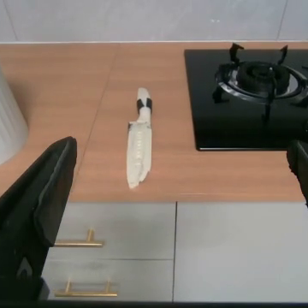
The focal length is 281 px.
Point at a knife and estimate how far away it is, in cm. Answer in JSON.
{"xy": [140, 150], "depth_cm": 44.0}
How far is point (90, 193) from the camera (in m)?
0.386
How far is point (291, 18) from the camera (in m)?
0.749
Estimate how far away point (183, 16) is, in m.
0.741
